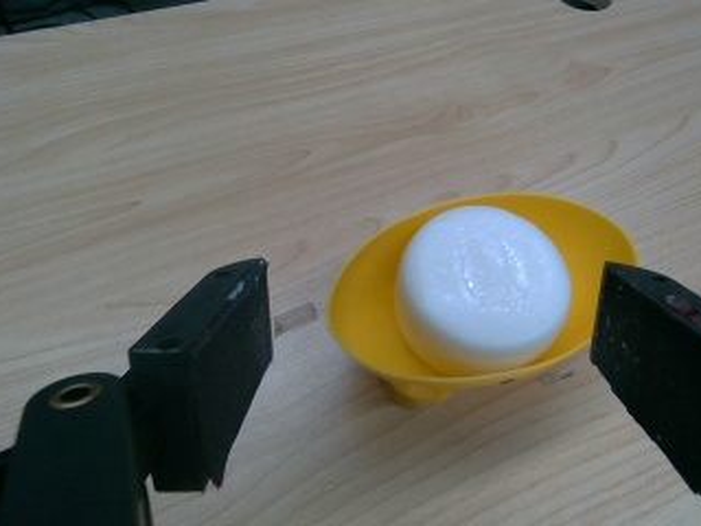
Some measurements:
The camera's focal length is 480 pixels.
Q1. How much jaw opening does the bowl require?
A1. ~7.4 cm

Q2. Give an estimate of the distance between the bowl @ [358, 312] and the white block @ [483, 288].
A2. ~4.8 cm

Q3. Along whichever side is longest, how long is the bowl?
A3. ~12.5 cm

